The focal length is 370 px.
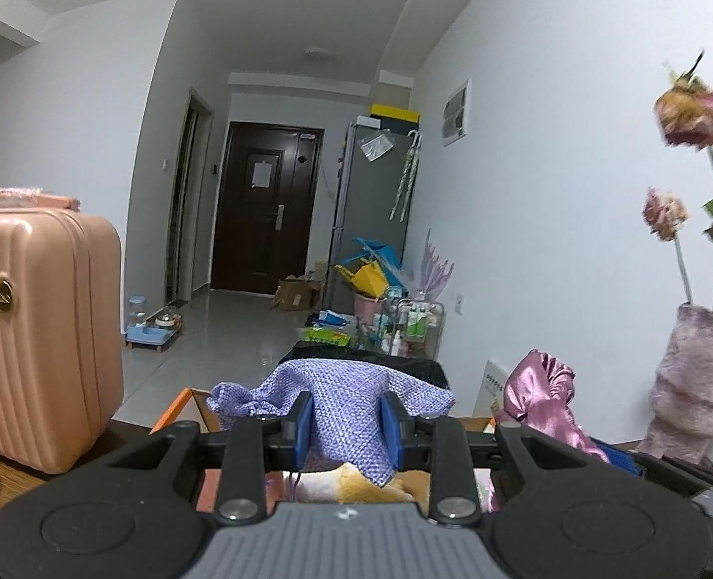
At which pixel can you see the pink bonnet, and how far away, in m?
[540,405], 0.172 m

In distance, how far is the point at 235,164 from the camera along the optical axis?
13.995 ft

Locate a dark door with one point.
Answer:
[267,210]

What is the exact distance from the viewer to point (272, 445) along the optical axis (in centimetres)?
9.3

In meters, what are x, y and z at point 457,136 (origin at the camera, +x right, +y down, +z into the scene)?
(0.560, -0.857, 1.901)

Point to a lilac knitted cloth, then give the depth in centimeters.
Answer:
[341,400], 14.0 centimeters

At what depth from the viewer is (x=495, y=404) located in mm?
1209

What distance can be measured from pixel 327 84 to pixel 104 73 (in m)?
2.64

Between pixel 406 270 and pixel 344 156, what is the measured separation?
3.298 feet

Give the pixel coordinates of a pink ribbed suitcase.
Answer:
(28, 335)

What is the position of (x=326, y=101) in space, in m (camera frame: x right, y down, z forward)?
(-0.362, -2.340, 4.200)

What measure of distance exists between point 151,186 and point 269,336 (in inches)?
61.60

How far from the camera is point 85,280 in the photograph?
254mm

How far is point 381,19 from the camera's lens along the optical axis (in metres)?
2.41

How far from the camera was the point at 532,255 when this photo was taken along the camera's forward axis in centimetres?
115.2

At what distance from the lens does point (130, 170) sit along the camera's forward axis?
208.2 cm

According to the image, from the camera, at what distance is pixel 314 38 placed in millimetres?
2875

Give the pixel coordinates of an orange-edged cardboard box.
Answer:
[175,414]

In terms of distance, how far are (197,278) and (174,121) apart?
1985mm

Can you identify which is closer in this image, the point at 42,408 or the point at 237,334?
the point at 42,408

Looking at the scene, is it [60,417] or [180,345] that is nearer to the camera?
[60,417]

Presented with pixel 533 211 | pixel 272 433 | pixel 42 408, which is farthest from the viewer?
pixel 533 211
